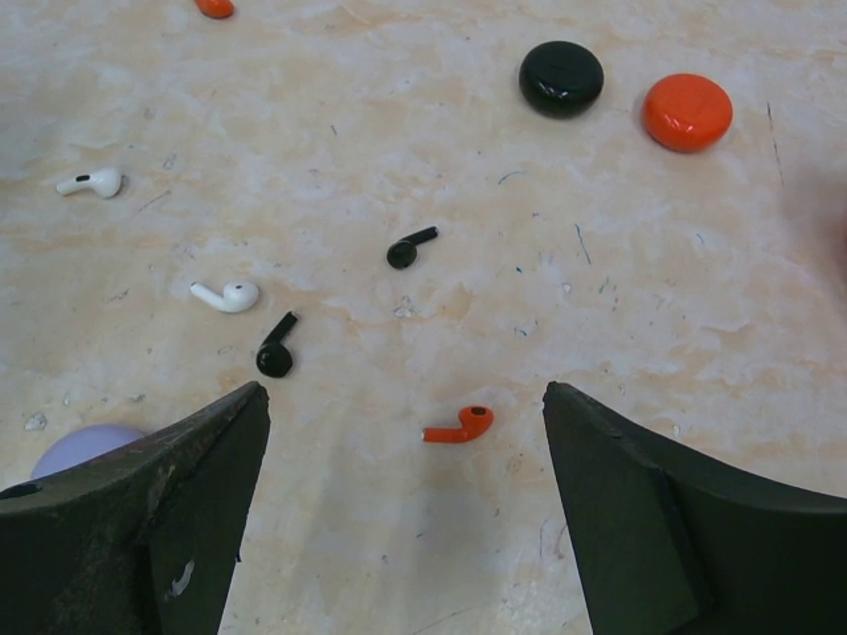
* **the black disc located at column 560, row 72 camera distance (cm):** 30
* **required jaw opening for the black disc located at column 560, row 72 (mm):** 47
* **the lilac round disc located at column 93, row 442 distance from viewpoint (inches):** 8
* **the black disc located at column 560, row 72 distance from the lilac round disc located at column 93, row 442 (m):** 0.30
